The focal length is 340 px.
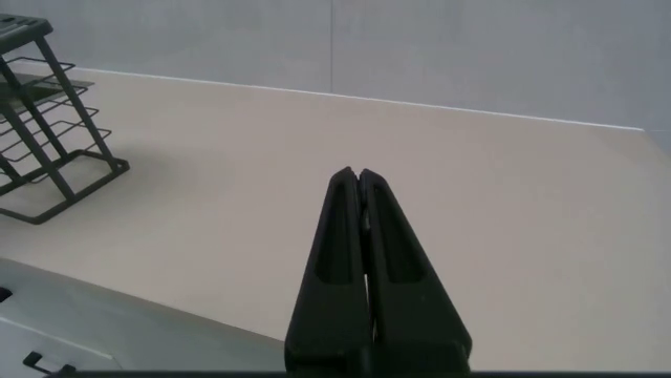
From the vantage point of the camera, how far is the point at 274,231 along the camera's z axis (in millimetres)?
404

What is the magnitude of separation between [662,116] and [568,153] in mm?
277

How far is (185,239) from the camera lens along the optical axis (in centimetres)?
40.0

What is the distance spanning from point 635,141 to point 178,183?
698 millimetres

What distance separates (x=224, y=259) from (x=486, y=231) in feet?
0.98

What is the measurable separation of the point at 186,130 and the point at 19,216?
0.837ft

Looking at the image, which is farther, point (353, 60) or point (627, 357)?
point (353, 60)

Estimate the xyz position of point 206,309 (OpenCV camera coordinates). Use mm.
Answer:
(-123, 117, 329)

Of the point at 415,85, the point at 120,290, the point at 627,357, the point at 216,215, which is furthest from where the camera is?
the point at 415,85

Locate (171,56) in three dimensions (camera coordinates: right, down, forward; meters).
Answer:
(-0.406, -0.333, 0.856)

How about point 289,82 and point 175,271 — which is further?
point 289,82

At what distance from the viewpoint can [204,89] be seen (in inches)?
28.58

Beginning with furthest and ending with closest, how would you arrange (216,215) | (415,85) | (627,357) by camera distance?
1. (415,85)
2. (216,215)
3. (627,357)

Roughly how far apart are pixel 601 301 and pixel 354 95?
55.6 cm

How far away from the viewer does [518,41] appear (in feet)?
2.00

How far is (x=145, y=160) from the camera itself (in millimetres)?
529

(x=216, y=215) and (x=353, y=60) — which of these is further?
(x=353, y=60)

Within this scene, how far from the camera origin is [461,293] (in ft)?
1.10

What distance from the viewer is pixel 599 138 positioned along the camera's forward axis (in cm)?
53.7

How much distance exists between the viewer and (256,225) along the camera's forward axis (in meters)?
0.41

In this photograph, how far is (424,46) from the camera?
2.181 ft

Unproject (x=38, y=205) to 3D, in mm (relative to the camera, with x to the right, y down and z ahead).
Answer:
(-396, 23, 456)

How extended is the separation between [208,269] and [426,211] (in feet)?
0.86
